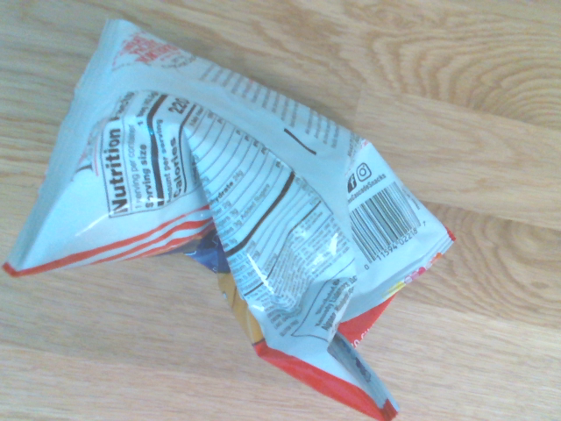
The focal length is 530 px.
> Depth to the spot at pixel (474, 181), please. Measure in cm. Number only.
27.2
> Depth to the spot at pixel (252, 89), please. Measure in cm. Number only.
21.6
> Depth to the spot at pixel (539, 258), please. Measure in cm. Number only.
27.7
